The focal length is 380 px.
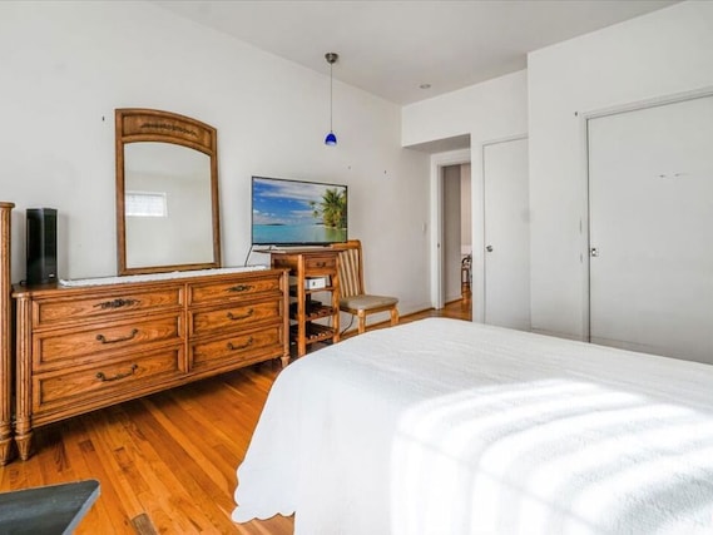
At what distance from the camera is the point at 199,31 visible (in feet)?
9.98

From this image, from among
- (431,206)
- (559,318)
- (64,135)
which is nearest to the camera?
(64,135)

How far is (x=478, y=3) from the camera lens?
2748 mm

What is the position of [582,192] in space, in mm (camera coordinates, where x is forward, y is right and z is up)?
(3284, 2017, 671)

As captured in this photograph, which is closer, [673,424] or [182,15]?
[673,424]

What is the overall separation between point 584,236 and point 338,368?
298cm

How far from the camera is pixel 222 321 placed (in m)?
2.64

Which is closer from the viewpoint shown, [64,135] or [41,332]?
[41,332]

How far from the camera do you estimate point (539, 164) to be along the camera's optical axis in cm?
351

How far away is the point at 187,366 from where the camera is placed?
246cm

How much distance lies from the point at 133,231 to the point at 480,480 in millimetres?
2717

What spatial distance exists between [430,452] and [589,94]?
3536 mm

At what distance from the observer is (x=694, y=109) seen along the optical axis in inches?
109

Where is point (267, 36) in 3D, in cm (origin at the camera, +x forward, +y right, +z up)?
(324, -75, 196)

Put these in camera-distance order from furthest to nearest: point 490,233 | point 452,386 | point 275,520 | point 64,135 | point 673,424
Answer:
point 490,233 > point 64,135 > point 275,520 > point 452,386 > point 673,424

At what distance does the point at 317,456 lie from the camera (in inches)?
46.4

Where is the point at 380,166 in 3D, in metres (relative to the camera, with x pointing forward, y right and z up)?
(4.67, 0.30, 1.26)

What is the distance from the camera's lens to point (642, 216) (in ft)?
9.95

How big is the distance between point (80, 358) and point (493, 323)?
3.83m

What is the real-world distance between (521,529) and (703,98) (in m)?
3.54

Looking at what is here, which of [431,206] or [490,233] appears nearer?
[490,233]

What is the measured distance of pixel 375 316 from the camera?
4705mm

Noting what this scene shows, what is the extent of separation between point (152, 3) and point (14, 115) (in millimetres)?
1245
